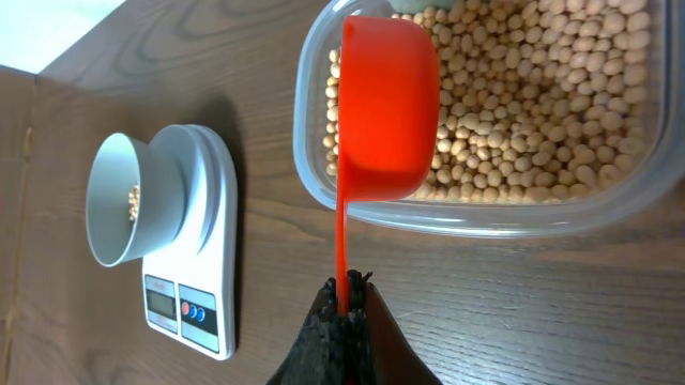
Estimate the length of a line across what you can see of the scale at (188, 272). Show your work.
Actual size ≈ 21.9 cm
Edges: (188, 345), (191, 125)
Size in pixels = √((191 - 188)² + (345 - 125)²) = 220 px
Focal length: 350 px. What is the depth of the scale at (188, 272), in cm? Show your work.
Depth = focal length × actual size / size in pixels = 350 × 21.9 / 220 = 34.8 cm
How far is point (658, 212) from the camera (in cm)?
15.5
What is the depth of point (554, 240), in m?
0.18
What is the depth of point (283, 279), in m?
0.29
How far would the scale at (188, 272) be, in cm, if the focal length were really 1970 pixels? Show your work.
Depth = focal length × actual size / size in pixels = 1970 × 21.9 / 220 = 196.1 cm
